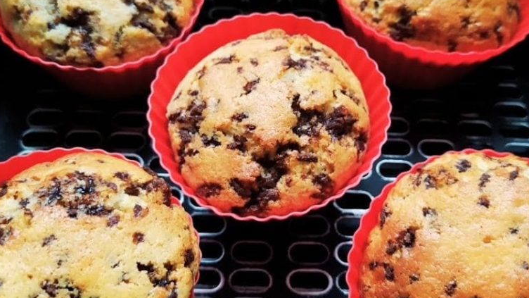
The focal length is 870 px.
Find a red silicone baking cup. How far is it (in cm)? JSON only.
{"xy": [243, 31], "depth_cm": 27.9}
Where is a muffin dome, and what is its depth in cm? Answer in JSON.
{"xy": [269, 124], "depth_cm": 24.3}
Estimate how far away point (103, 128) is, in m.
0.280
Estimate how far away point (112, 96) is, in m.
0.283
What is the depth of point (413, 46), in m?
0.271
